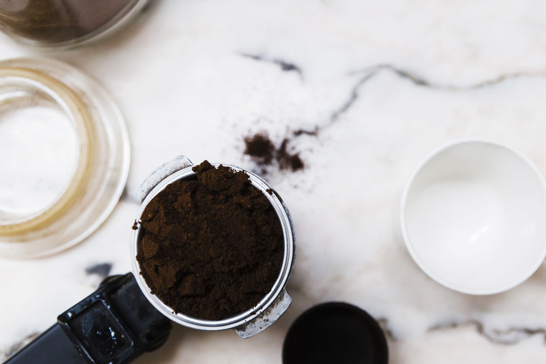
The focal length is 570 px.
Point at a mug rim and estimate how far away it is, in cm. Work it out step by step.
Location: (412, 245)
Edge pixels: (425, 156), (526, 278)
Apparent size = √((526 − 425)² + (278 − 156)²) = 158 px
Actual size ≈ 6.1 cm
Depth = focal length × actual size ÷ apparent size = 570 × 6.1 ÷ 158 = 22.0 cm
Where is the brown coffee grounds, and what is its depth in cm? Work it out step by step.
Location: (211, 243)
Edge pixels: (202, 317), (220, 166)
Apparent size = √((220 − 202)² + (317 − 166)²) = 152 px
Actual size ≈ 5.1 cm
Depth = focal length × actual size ÷ apparent size = 570 × 5.1 ÷ 152 = 19.1 cm
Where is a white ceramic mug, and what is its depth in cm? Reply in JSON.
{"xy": [480, 218], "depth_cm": 24.5}
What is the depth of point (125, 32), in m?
0.250
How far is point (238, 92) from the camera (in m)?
0.248
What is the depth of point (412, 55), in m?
0.251
